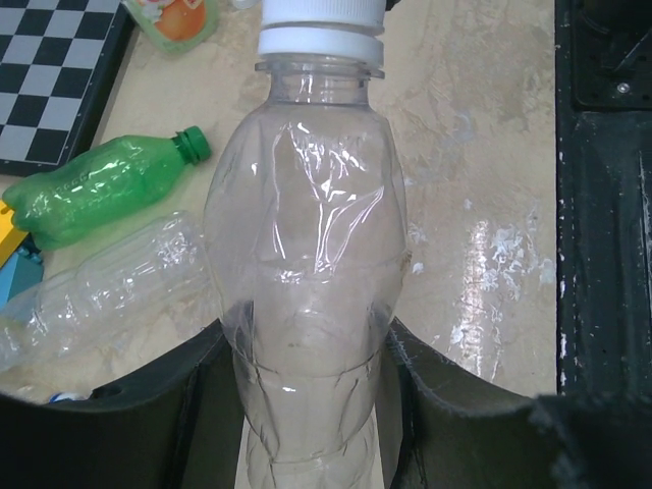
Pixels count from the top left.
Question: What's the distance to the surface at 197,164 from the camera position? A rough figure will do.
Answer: about 37 centimeters

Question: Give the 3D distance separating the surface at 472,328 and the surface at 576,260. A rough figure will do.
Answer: about 10 centimeters

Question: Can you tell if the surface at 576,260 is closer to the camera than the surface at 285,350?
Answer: no

